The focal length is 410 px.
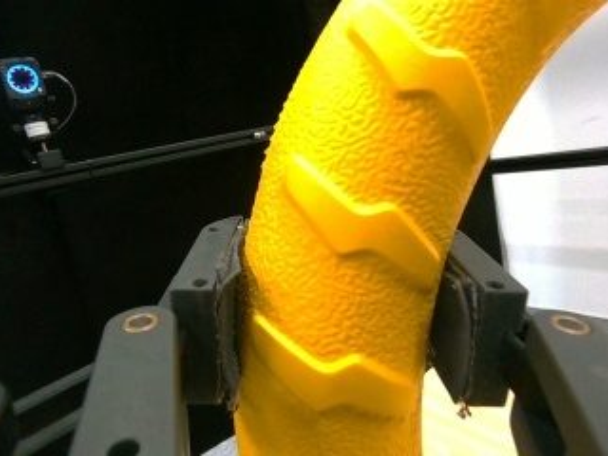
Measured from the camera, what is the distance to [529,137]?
5.137ft

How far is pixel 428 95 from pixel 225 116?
117.7 cm

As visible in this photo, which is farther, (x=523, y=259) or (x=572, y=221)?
(x=523, y=259)

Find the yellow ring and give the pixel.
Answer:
(358, 249)

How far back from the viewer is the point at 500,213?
67.65 inches

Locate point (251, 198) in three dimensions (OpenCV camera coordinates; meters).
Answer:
(-0.160, -0.089, 1.252)

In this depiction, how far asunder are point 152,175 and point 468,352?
1.096m

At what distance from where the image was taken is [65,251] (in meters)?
0.970

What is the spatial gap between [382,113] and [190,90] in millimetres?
1145

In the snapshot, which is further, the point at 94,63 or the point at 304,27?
the point at 304,27

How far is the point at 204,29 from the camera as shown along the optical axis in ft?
3.668

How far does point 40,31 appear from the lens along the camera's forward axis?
0.877 meters

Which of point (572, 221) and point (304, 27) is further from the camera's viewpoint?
point (572, 221)

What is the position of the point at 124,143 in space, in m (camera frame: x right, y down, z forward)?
(-0.445, -0.209, 1.006)

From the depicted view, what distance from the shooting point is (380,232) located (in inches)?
2.73

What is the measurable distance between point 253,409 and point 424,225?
0.167 ft

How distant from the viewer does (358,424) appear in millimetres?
78

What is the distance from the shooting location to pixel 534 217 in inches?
63.86
